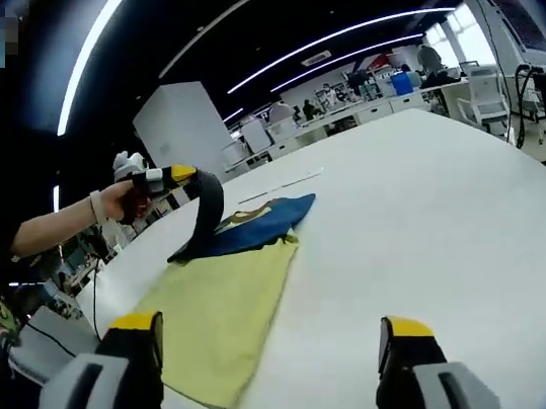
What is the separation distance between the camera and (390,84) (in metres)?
2.048

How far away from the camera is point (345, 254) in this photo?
0.227 meters

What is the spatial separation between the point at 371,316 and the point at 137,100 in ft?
12.881

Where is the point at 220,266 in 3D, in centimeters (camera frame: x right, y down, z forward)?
(-9.1, 10.7, 35.0)

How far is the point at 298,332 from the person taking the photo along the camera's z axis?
0.528 feet

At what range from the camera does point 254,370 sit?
0.457 ft

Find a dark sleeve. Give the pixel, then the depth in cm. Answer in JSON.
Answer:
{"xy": [204, 217], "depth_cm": 40.4}

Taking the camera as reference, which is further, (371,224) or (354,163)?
(354,163)

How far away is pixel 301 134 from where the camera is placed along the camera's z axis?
2452 mm

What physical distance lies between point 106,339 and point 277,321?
0.519ft

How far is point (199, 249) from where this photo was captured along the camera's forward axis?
17.72 inches

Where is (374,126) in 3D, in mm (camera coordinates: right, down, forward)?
(445, -351, 825)

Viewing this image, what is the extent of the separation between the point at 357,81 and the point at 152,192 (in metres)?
5.990

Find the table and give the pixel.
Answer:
[459, 222]

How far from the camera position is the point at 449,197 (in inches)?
7.88

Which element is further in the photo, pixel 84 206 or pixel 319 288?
pixel 84 206

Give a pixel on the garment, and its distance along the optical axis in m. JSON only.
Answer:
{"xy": [226, 298], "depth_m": 0.255}

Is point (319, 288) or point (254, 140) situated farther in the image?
point (254, 140)

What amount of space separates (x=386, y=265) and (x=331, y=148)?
68.5 centimetres

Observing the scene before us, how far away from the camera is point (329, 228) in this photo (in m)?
0.295
